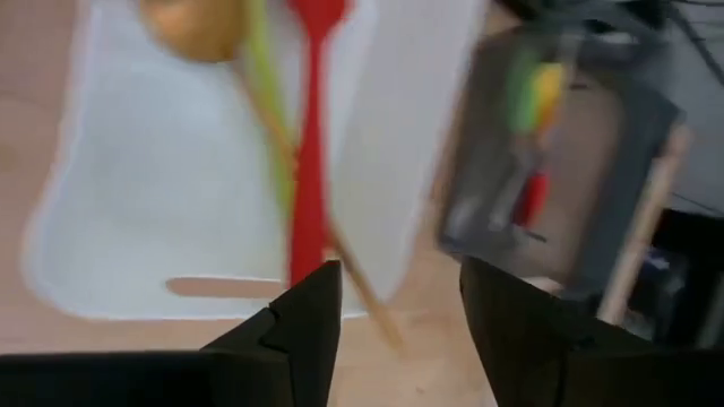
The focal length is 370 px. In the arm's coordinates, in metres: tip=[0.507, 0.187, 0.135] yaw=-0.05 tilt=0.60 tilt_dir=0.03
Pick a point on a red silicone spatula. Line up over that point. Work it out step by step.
Red silicone spatula: at (306, 135)
Spot straight below the gripper: (312, 219)
Error right in the picture: about 0.008 m
Error up in the picture: about 0.032 m
Picture right, in the arm's axes = (cos(yaw), sin(yaw)) = (cos(-0.05), sin(-0.05)) = (0.999, -0.050)
Picture up, in the arm's axes = (-sin(yaw), cos(yaw)) = (0.050, 0.999)
Move = error right * picture right + error up * picture up = 0.008 * (0.999, -0.050) + 0.032 * (0.050, 0.999) = (0.010, 0.032) m
Target = tip + move = (0.507, 0.187) + (0.010, 0.032) = (0.517, 0.219) m
Length of the move = sqrt(0.010^2 + 0.032^2) = 0.034 m
Lined up to begin with (within 0.02 m)? 0.034 >= 0.02, so no
